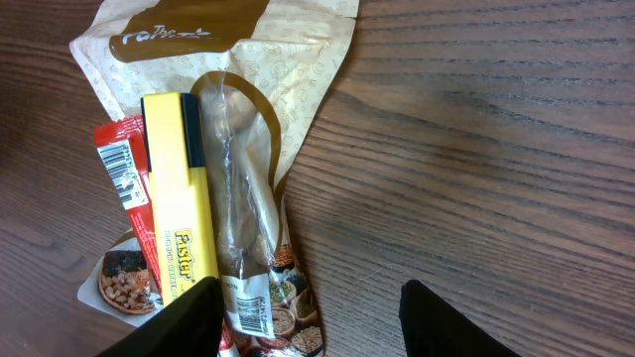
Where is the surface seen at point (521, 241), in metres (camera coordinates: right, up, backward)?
(0.088, -0.027, -0.135)

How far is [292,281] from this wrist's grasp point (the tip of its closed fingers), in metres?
0.072

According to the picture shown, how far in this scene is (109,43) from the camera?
0.152 m

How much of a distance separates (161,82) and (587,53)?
0.180m

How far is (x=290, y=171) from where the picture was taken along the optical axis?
17.5 cm

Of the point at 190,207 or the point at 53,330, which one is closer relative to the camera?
the point at 190,207

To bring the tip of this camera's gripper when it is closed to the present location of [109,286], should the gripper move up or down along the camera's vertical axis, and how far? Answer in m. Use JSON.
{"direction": "down", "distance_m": 0.029}

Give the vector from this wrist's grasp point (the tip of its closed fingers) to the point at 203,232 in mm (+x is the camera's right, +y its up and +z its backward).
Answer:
(-49, 10, -48)

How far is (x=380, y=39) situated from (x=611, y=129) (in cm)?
9.8

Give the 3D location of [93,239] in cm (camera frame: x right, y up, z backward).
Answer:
(-17.5, -5.0, -25.3)

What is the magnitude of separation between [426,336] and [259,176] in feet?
0.353

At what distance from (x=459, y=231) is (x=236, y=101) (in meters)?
0.115

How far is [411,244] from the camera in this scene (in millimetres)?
154

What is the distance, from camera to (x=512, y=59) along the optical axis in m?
0.130

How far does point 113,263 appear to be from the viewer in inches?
7.44

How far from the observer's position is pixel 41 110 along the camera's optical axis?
0.863ft

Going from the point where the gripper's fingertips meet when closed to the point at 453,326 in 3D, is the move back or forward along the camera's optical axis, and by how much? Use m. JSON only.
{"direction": "back", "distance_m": 0.030}

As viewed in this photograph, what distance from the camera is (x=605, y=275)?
4.93 inches

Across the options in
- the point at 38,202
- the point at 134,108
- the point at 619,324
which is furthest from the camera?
the point at 38,202

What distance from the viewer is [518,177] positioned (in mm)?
134

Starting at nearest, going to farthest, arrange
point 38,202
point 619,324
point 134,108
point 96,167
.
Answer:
point 619,324, point 134,108, point 96,167, point 38,202

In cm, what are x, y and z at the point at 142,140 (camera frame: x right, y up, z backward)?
(-8.1, 1.7, -15.1)

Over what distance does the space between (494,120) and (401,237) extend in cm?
6.6

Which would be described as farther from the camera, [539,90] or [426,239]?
[426,239]

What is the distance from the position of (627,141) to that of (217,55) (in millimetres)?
161

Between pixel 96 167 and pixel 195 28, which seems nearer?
pixel 195 28

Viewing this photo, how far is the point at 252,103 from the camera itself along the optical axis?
14.6 centimetres
